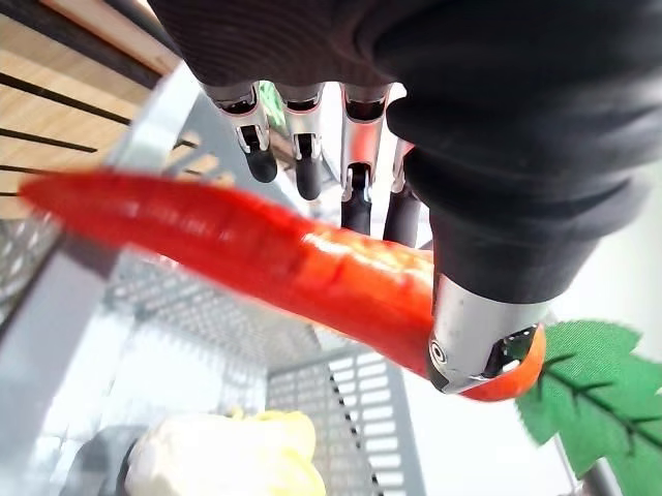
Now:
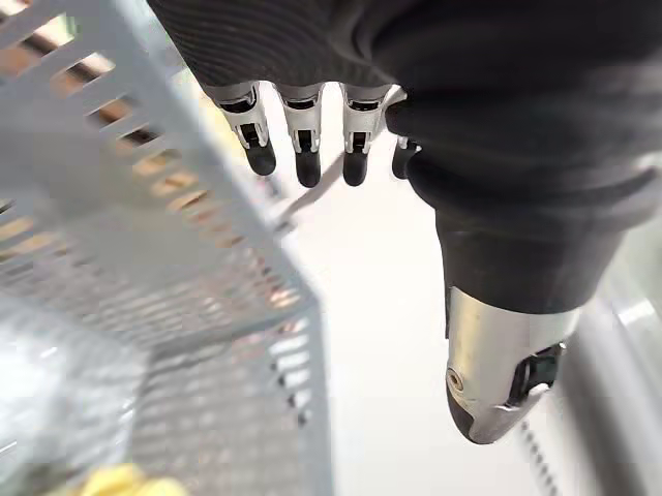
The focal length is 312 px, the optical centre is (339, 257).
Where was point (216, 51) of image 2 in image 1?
on the gripper
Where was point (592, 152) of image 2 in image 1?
on the gripper
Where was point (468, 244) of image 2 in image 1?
on the gripper
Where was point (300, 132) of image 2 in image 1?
on the gripper
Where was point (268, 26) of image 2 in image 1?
on the gripper
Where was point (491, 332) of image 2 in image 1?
moved
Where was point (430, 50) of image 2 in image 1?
on the gripper
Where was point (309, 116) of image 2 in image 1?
on the gripper
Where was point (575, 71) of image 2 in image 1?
on the gripper
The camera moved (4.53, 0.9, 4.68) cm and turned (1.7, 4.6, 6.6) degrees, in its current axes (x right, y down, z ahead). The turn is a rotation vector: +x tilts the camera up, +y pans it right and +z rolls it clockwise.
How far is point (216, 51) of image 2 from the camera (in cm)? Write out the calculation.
Same point in image 1: it moves with the camera, so can't triangulate
Depth by eye ~ 8.0 cm
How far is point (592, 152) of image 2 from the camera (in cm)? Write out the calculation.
Same point in image 1: it moves with the camera, so can't triangulate
Depth by eye ~ 5.1 cm
